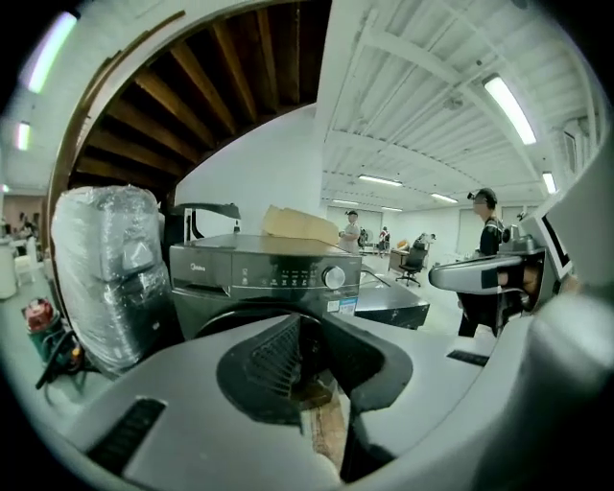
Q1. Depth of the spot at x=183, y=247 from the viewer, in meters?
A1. about 0.327 m

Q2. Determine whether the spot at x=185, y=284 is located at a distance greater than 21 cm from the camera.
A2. yes

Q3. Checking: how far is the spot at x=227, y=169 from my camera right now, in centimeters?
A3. about 138.6 cm

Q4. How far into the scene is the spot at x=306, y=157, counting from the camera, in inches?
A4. about 58.4 in

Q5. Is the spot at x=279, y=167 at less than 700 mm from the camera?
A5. no

